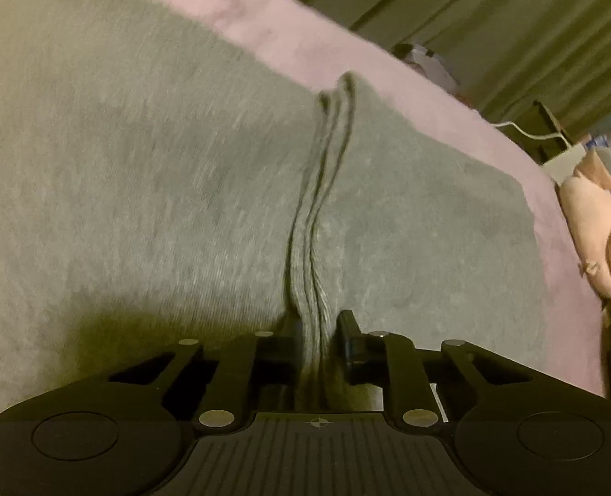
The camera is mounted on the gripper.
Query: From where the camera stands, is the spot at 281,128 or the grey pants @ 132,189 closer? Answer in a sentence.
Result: Depth-wise, of the spot at 281,128 and the grey pants @ 132,189, the nearer is the grey pants @ 132,189.
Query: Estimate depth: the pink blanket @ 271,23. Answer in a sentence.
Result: From the look of it, the pink blanket @ 271,23 is 25.9 cm from the camera.
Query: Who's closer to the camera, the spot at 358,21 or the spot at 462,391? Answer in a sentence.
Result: When the spot at 358,21 and the spot at 462,391 are compared by distance to the camera, the closer is the spot at 462,391.
